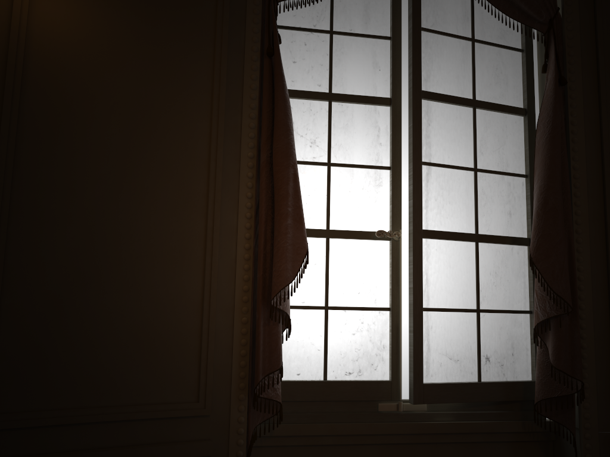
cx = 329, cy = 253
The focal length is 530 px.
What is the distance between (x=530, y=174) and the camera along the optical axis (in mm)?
2449

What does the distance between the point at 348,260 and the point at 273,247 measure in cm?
47

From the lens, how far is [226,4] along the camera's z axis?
6.60ft

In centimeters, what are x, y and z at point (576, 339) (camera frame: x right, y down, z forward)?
(96, 34, 206)

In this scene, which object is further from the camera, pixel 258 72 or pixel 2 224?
pixel 258 72

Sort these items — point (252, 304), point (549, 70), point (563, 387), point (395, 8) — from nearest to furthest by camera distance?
1. point (252, 304)
2. point (563, 387)
3. point (549, 70)
4. point (395, 8)

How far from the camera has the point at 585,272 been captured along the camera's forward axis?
7.07 ft

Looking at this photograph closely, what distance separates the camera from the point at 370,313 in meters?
2.28

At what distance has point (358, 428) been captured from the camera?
2162 mm

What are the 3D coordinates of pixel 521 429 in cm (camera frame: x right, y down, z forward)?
(83, 76, 227)

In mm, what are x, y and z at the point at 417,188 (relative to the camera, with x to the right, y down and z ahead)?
(373, -274, 2244)

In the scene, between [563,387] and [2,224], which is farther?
[563,387]

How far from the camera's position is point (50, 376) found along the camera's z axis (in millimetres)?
1637

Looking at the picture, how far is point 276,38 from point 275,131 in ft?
1.27

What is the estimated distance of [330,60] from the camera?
93.9 inches

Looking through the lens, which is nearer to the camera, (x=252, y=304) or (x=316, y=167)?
(x=252, y=304)

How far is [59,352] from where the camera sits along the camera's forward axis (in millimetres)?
1657

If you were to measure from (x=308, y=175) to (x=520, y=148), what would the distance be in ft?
3.32

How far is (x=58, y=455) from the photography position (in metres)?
1.59

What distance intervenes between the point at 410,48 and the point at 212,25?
0.87 meters

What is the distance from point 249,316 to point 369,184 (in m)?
0.83

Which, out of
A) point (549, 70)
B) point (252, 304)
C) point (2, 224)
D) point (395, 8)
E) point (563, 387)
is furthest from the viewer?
point (395, 8)

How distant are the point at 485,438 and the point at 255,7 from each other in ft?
6.61
